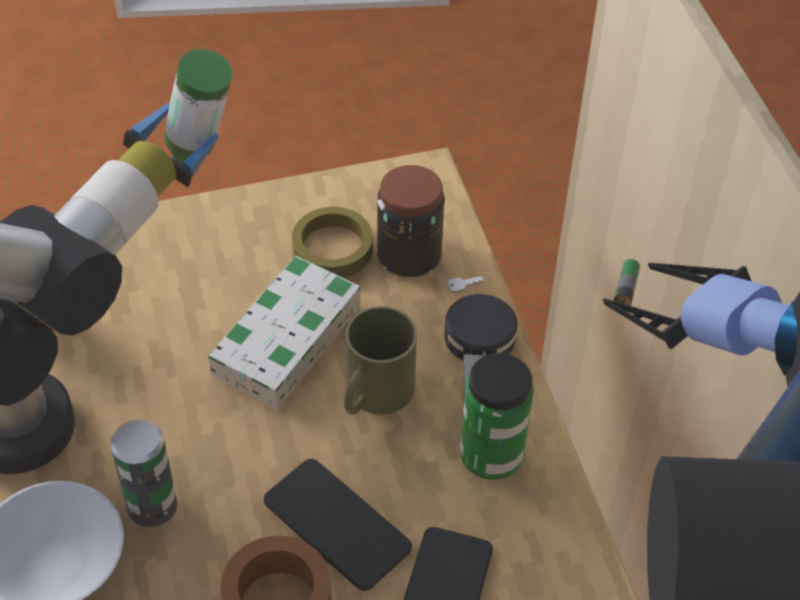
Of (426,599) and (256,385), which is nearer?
(426,599)

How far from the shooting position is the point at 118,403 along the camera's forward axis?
1587 millimetres

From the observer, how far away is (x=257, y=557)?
55.79 inches

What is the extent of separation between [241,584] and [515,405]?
33.2cm

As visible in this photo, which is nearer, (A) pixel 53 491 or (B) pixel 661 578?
(B) pixel 661 578

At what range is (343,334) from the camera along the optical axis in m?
1.655

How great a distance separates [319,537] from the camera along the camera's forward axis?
4.833 feet

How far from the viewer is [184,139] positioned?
4.991 ft

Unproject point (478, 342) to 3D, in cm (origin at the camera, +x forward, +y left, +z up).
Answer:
(160.6, -9.0, -4.9)

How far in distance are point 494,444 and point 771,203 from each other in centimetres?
37.5

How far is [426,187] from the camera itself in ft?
5.370

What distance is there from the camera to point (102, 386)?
160.2cm

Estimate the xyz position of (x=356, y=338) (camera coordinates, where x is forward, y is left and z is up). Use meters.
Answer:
(1.575, 0.049, -0.043)

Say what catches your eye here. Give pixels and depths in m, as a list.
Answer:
- key (461, 283): 1.703 m

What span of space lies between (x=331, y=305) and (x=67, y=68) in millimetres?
1597

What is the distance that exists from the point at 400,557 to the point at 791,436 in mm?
644

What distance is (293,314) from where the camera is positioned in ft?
5.327

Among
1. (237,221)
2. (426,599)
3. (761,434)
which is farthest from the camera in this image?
(237,221)
